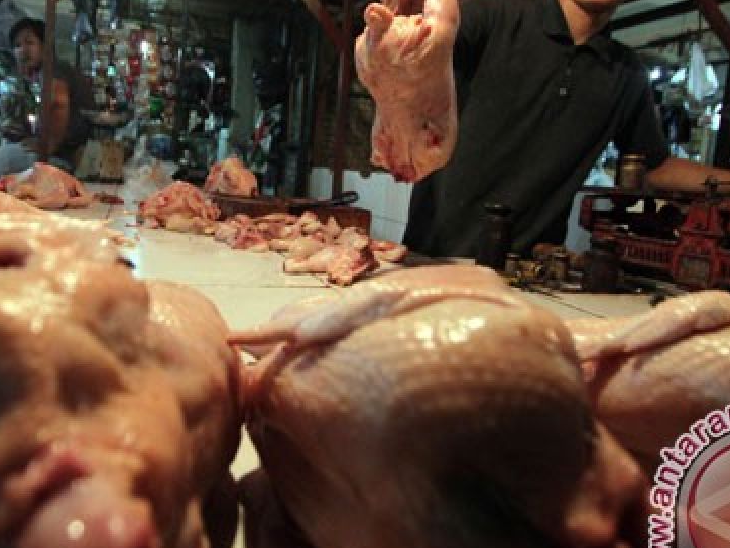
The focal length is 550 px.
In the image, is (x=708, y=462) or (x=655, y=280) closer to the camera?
(x=708, y=462)

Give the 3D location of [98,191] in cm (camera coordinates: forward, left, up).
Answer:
(592, 311, 96)

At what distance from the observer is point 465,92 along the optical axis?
3931mm

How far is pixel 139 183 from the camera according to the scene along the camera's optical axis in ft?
18.9

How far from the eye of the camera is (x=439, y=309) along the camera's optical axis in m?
0.73

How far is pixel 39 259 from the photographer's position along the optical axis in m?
0.54

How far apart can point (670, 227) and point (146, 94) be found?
732 centimetres

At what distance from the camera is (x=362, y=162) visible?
8374 millimetres

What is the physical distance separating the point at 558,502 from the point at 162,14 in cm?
1233

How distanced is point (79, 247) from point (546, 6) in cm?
393

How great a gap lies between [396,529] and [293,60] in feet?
31.6

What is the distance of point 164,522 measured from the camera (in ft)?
1.75

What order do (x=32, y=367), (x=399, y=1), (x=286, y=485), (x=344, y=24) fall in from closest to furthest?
(x=32, y=367) < (x=286, y=485) < (x=399, y=1) < (x=344, y=24)

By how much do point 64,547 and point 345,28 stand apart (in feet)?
24.9

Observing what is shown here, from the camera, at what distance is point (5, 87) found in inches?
590

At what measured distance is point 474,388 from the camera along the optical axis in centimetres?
64

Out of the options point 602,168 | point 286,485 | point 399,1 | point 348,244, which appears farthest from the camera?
point 602,168

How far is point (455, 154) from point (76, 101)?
19.2ft

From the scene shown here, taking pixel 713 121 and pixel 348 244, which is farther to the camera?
pixel 713 121

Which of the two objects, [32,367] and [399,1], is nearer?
[32,367]

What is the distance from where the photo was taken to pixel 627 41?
11.4 meters

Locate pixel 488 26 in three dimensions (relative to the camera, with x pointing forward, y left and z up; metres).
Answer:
(3.71, -0.81, 1.67)

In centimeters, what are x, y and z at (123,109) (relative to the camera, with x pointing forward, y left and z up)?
(778, 372, 254)
